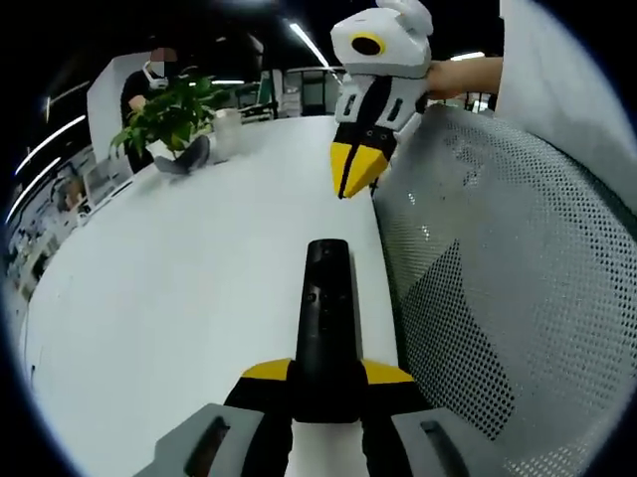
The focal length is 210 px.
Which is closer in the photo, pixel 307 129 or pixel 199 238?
pixel 199 238

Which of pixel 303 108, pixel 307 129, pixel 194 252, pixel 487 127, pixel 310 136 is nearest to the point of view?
pixel 487 127

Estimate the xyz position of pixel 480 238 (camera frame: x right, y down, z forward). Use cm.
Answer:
(11.8, -1.5, 13.5)

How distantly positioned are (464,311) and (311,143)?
0.580 m

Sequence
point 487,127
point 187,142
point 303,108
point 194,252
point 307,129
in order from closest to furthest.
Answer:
1. point 487,127
2. point 194,252
3. point 187,142
4. point 307,129
5. point 303,108

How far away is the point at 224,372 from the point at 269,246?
13.3 cm

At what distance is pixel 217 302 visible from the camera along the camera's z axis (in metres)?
0.162

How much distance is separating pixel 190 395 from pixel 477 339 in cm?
20.9

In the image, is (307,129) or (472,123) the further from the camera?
(307,129)

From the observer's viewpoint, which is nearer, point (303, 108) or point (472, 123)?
point (472, 123)

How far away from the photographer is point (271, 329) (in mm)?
146

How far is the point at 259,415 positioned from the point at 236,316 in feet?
0.359

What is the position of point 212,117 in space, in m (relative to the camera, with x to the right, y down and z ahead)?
(-0.316, -0.377, 0.407)

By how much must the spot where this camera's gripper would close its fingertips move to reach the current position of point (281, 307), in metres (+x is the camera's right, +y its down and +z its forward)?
(-0.036, -0.011, 0.037)

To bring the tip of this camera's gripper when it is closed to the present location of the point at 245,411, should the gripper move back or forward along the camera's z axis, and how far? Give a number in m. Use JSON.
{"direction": "back", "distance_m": 0.067}

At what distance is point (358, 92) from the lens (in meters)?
0.147

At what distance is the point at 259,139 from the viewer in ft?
2.171

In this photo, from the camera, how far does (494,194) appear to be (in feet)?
0.412

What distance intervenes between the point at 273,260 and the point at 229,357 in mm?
101

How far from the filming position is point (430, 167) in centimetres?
20.0

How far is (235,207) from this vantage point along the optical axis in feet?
0.925

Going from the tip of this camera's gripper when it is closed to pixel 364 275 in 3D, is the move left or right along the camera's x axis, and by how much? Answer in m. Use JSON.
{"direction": "right", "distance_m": 0.033}

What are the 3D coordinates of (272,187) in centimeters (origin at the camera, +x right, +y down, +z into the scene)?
(-9.6, -11.6, 32.5)

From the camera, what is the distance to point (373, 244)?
21.4 centimetres

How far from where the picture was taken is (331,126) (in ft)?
2.628

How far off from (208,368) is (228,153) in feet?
1.806

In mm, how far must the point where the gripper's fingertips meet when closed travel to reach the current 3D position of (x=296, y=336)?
29
